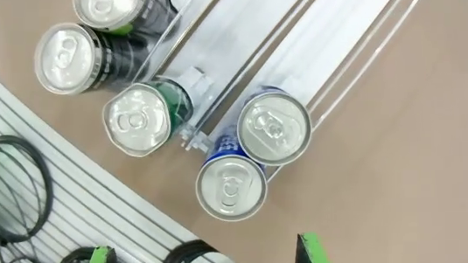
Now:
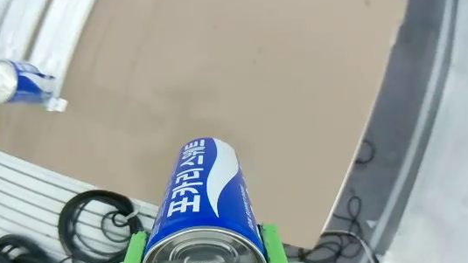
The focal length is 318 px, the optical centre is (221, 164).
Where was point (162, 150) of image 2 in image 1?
[344, 261]
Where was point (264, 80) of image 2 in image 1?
[461, 219]
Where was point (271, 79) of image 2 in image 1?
[466, 219]
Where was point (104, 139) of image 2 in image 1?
[289, 233]
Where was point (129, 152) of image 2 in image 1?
hidden
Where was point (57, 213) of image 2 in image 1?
[167, 248]
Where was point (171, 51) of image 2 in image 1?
[402, 162]
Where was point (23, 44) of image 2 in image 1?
[222, 75]
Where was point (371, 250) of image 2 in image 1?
out of view
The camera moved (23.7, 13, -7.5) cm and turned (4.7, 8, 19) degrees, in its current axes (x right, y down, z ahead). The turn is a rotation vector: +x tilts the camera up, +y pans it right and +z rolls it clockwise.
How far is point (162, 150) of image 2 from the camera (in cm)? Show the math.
Match in image 1: (344, 261)
Lens distortion: too large to triangulate
Depth by eye ≈ 47.3 cm
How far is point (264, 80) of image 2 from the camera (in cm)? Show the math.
Match in image 1: (461, 219)
Lens distortion: too large to triangulate
Depth by eye ≈ 47.5 cm
